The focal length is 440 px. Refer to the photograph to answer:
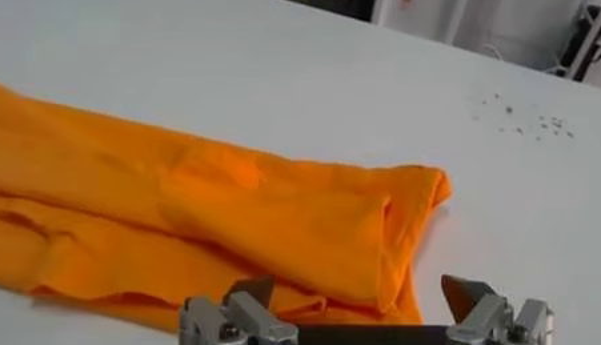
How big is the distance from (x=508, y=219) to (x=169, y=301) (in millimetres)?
258

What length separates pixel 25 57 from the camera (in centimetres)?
43.7

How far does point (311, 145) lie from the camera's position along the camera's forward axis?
38.3 centimetres

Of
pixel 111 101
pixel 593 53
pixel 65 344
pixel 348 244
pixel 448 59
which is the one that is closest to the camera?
pixel 65 344

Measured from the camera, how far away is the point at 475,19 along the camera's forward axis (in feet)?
5.346

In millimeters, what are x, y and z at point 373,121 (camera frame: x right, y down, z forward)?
(73, -50, 426)

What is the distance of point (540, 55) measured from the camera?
1.735 metres

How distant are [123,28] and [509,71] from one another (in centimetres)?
48.9

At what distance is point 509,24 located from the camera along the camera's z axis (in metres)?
1.720

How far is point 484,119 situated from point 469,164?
97 mm

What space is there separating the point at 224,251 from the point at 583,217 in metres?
0.296

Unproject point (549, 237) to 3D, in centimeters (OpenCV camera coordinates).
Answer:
(19.6, 5.1, 32.6)

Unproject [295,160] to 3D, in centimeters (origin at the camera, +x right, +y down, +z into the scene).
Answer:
(-0.3, -0.9, 35.3)

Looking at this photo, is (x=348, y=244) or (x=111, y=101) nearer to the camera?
(x=348, y=244)

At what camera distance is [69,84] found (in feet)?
1.350

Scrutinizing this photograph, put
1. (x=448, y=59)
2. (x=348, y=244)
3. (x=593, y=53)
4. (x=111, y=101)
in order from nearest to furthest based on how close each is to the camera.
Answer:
(x=348, y=244) < (x=111, y=101) < (x=448, y=59) < (x=593, y=53)

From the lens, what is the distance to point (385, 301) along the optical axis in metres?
0.254

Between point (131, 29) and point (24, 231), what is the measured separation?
30.9 centimetres

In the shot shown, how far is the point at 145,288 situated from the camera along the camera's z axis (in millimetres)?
254

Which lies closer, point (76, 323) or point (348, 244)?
point (76, 323)

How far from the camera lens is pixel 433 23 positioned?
150.8 cm

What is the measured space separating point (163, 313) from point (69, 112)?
209mm

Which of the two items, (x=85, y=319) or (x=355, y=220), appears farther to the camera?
(x=355, y=220)
